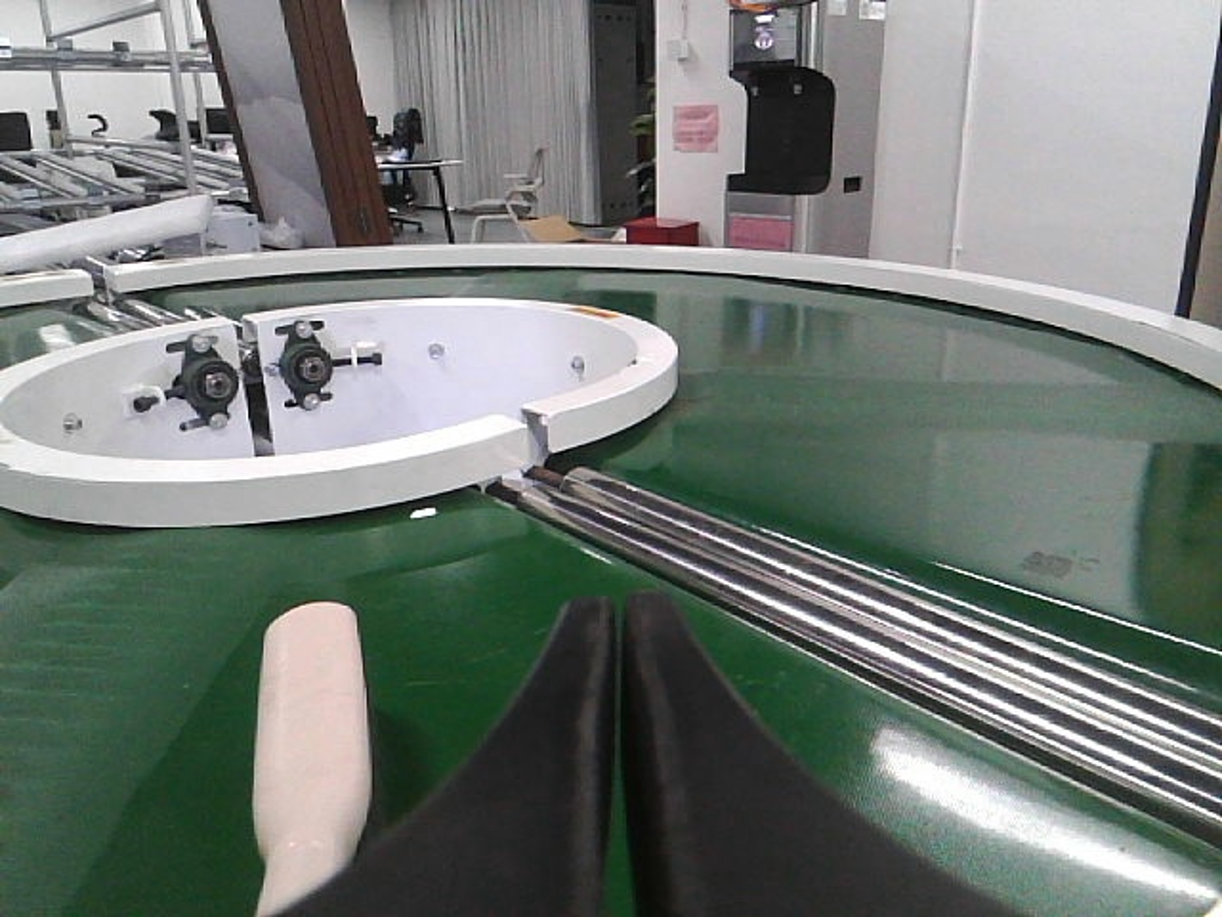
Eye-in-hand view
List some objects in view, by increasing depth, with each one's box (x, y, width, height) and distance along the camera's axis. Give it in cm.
white cylindrical object: [252, 602, 120, 315]; 31.7 cm
metal rod: [517, 485, 705, 354]; 39.3 cm
metal rod: [561, 468, 661, 294]; 40.9 cm
black metal valve: [164, 334, 75, 98]; 102.0 cm
black metal valve: [277, 321, 57, 90]; 110.2 cm
white cylindrical object: [0, 195, 214, 78]; 181.8 cm

